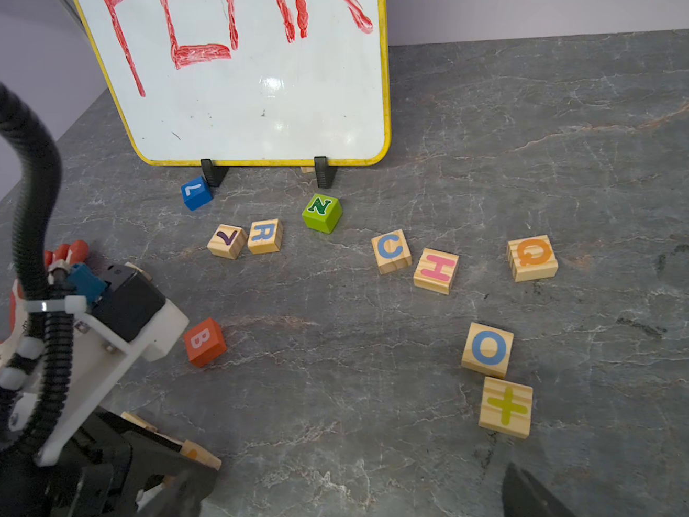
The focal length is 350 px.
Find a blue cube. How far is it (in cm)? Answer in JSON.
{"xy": [198, 197], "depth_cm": 41.5}
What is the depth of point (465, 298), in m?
0.289
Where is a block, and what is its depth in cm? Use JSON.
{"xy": [505, 410], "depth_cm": 22.9}
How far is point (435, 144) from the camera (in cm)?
38.4
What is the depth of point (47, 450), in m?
0.160
